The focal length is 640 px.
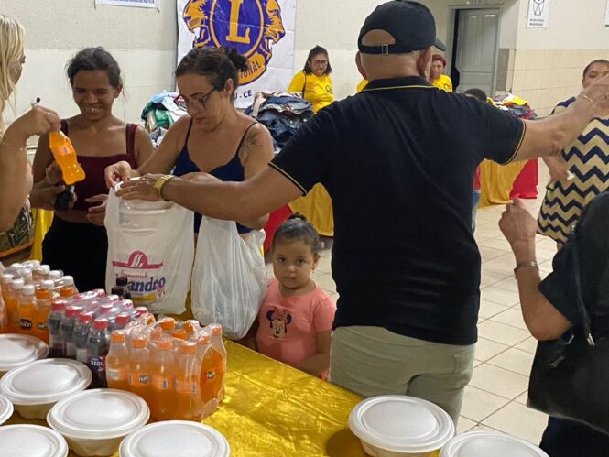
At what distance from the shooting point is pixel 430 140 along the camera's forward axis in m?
1.67

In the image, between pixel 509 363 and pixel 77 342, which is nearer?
pixel 77 342

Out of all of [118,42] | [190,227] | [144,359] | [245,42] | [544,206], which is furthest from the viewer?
[245,42]

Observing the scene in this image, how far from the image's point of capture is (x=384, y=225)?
1.69 metres

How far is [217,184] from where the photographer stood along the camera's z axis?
1.86m

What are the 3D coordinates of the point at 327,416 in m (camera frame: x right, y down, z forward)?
(0.06, 0.48, 1.64)

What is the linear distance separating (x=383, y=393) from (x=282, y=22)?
18.4 feet

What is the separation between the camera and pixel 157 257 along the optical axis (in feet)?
6.68

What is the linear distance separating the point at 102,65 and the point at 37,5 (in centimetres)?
262

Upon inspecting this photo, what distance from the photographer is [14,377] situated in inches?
61.0

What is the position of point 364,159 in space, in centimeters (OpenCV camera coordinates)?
(15, -18, 167)

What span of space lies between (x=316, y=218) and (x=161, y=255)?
3878 millimetres

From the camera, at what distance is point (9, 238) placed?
86.9 inches

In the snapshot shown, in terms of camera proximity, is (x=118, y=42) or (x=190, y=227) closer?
(x=190, y=227)

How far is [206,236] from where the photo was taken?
208cm

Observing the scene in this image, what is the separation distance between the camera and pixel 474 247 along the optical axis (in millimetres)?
1758

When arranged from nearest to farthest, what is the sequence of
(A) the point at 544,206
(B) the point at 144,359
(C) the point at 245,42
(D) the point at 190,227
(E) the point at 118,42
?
(B) the point at 144,359 → (D) the point at 190,227 → (A) the point at 544,206 → (E) the point at 118,42 → (C) the point at 245,42

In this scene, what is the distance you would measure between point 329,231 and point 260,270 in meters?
3.61

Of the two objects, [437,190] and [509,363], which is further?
[509,363]

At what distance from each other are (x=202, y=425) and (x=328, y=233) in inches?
175

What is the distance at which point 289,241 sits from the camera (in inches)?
93.5

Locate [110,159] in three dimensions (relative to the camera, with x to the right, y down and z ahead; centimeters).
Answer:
(-80, -28, 255)

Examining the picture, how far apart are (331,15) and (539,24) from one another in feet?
16.1
